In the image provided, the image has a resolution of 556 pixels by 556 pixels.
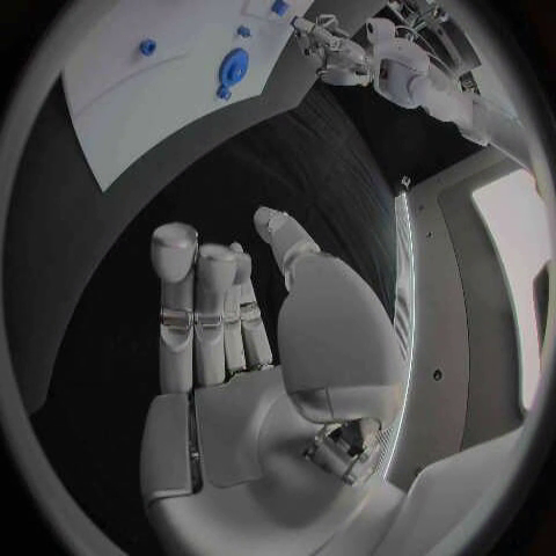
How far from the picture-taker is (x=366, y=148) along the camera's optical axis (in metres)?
1.882

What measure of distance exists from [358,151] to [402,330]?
5.947 ft

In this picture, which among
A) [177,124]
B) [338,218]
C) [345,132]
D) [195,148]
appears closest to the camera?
[177,124]

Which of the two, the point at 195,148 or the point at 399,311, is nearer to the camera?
the point at 195,148

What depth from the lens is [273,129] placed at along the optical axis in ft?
2.956

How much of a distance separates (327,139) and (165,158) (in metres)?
1.549

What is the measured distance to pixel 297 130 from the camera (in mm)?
1033

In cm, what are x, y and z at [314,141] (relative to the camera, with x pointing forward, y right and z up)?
(112.1, 35.4, 92.6)

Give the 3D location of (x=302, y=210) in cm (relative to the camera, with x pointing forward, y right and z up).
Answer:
(87.3, 17.4, 31.3)

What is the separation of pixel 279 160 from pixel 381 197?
1.637 meters

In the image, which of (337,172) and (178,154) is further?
(337,172)

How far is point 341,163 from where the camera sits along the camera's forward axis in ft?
4.145

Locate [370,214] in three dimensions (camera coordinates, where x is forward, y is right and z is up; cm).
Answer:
(133.9, 97.0, 49.7)

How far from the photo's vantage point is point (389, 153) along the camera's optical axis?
1892mm

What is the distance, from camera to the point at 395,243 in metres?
1.596

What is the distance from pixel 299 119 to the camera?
3.585ft

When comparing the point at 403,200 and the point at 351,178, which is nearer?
the point at 351,178

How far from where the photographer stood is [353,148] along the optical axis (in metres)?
1.569

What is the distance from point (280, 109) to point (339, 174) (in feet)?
3.052

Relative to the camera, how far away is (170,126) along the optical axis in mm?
176

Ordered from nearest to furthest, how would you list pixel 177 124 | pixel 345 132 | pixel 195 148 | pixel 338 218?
1. pixel 177 124
2. pixel 195 148
3. pixel 338 218
4. pixel 345 132

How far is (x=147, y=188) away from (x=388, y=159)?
318.3 cm

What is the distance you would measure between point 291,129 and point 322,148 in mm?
333
